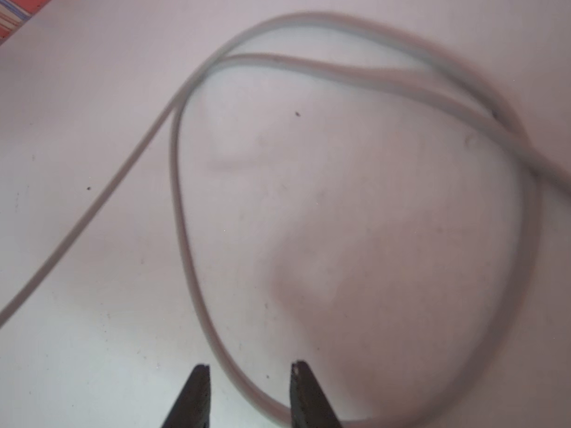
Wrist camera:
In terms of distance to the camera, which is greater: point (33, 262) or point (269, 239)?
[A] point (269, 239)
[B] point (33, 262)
[B]
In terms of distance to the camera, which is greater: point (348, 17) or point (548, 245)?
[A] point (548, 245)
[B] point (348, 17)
[B]
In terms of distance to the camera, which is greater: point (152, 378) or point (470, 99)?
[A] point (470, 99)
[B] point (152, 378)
[B]
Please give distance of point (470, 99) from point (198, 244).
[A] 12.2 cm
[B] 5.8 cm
[A]
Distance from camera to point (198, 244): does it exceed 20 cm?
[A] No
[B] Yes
[A]
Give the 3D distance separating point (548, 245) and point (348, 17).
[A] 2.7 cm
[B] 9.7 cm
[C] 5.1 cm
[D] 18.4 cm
[B]
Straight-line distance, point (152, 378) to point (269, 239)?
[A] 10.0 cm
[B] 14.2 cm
[A]
